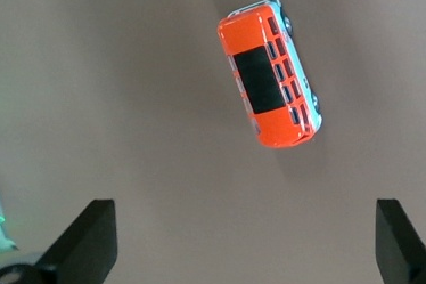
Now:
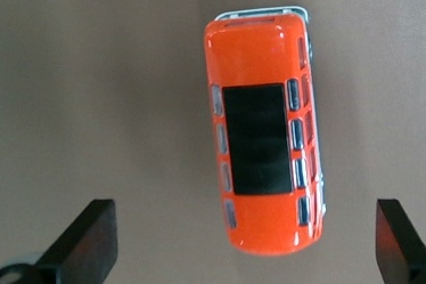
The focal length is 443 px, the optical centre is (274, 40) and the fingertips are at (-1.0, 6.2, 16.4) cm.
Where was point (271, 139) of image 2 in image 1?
[265, 78]
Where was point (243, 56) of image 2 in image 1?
[239, 35]
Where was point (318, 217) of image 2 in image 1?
[309, 117]
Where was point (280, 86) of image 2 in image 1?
[263, 47]
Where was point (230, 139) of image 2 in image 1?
[244, 84]
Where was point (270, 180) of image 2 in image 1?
[271, 102]
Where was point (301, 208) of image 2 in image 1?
[293, 114]
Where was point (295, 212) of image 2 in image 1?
[290, 117]
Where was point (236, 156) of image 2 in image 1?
[249, 93]
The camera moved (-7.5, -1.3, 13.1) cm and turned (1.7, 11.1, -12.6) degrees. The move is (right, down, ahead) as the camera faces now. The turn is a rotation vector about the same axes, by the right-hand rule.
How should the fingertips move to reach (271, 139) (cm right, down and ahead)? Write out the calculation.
In image 1: (265, 78)
Lens distortion: small
Without the rotation = (265, 78) rotated by (-1.7, -11.1, 12.6) degrees = (168, 80)
Parallax in x = 168 - 271 = -103 px
Pixels from centre = 168 - 274 = -106 px
Depth = (focal length * move right - pixels from centre * move ahead) / parallax = (443 * (-7.5) - (-106) * 13.1) / (-103) = (-3322.5 - (-1388.6)) / (-103) = -1933.9 / (-103) = 18.8 cm
Right of the camera = (x - centre x) * depth / focal length = (271 - 274) * 18.8 / 443 = -0.1 cm
Down from the camera = (y - centre y) * depth / focal length = (139 - 40) * 18.8 / 443 = 4.2 cm
From the fingertips = (right, down, depth) - fingertips = (-0.1, 4.2, 18.8) - (-1.0, 6.2, 16.4) = (0.9, -2.0, 2.4) cm
Between the fingers? no
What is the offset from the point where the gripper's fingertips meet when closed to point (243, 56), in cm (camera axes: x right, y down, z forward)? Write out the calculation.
In image 1: (239, 35)
Lens distortion: small
Without the rotation = (239, 35) rotated by (-1.7, -11.1, 12.6) degrees = (151, 31)
Parallax in x = 151 - 243 = -92 px
Pixels from centre = 151 - 274 = -123 px
Depth = (focal length * move right - pixels from centre * move ahead) / parallax = (443 * (-7.5) - (-123) * 13.1) / (-92) = (-3322.5 - (-1611.3)) / (-92) = -1711.2 / (-92) = 18.6 cm
Right of the camera = (x - centre x) * depth / focal length = (243 - 274) * 18.6 / 443 = -1.3 cm
Down from the camera = (y - centre y) * depth / focal length = (56 - 40) * 18.6 / 443 = 0.7 cm
From the fingertips = (right, down, depth) - fingertips = (-1.3, 0.7, 18.6) - (-1.0, 6.2, 16.4) = (-0.3, -5.5, 2.2) cm
Between the fingers? no
